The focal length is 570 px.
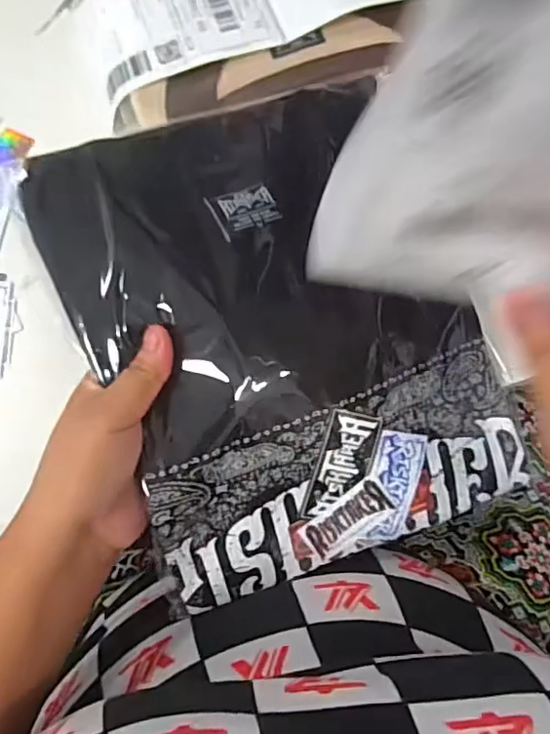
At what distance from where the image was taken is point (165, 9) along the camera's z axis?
1.264ft

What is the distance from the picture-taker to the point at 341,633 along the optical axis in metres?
0.286

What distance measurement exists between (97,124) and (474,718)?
40.8 cm

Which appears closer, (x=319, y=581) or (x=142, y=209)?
(x=142, y=209)

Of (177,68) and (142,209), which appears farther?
(177,68)

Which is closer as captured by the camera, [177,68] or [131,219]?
[131,219]

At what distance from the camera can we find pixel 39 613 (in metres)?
0.251

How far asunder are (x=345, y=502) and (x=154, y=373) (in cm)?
12.6

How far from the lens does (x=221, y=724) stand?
0.201m

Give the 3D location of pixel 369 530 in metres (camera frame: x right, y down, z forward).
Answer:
(0.054, 0.093, 0.323)

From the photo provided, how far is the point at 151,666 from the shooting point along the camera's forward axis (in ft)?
0.951

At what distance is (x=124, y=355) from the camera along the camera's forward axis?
0.278 meters

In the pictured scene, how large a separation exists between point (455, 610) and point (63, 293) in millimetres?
274

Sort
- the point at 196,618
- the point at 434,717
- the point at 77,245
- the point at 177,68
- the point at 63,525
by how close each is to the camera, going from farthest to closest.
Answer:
1. the point at 177,68
2. the point at 196,618
3. the point at 77,245
4. the point at 63,525
5. the point at 434,717

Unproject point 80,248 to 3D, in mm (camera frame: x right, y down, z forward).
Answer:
(-96, -58, 279)

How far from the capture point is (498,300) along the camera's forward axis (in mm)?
208

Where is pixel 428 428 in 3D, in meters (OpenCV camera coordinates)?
(0.087, 0.034, 0.321)

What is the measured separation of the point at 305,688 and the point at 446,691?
0.174 ft

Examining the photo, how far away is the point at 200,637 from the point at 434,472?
15.6cm

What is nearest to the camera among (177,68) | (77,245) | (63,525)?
(63,525)

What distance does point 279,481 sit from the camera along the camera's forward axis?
0.297 meters

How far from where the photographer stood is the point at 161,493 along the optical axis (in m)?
0.274

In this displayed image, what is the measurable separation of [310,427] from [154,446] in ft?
0.263
